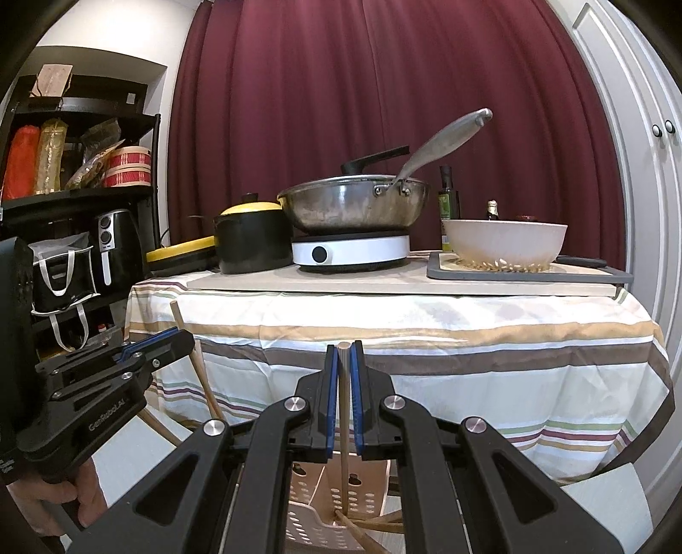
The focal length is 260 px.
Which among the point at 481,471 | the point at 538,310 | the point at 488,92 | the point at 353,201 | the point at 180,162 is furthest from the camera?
the point at 180,162

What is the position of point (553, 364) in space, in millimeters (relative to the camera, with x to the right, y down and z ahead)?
(269, 97, 243)

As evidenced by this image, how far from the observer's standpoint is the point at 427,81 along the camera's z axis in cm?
62.3

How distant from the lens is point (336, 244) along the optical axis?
0.45m

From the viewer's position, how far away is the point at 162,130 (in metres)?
0.83

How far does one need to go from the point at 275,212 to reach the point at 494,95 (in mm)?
784

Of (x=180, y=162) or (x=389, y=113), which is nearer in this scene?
(x=389, y=113)

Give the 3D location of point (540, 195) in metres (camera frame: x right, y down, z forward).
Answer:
(0.624, -0.291, 0.612)

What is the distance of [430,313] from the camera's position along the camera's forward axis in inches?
12.97

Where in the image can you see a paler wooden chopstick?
[343, 426]

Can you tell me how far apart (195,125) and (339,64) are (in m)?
0.68

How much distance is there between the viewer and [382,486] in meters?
0.19

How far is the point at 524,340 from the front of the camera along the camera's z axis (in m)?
0.26

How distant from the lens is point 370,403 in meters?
0.08

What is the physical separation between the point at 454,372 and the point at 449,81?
86.8cm

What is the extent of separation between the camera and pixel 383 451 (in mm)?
66

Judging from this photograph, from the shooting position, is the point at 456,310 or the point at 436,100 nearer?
the point at 456,310

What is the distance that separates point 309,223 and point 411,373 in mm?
313
